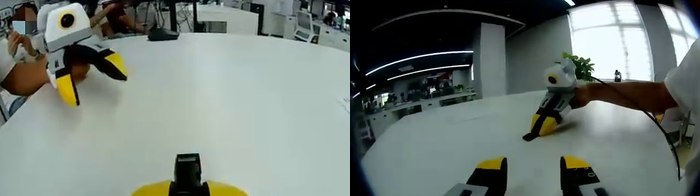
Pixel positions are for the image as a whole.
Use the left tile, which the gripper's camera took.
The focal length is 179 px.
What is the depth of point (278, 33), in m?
3.81
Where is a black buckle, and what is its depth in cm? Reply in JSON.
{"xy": [188, 167], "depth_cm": 13.8}
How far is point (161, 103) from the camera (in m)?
0.24
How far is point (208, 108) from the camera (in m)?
0.23
